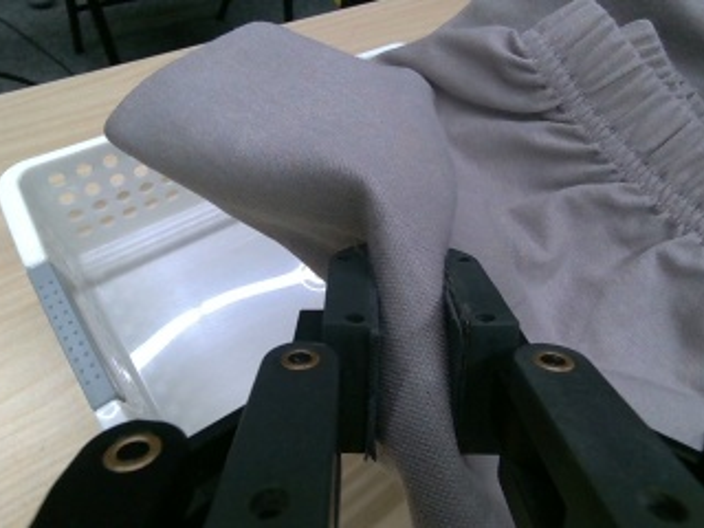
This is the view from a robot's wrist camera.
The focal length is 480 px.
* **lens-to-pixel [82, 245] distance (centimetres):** 31.6
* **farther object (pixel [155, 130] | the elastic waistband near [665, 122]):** elastic waistband near [665, 122]
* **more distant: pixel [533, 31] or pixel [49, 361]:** pixel [49, 361]
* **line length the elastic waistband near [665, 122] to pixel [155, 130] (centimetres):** 18.0
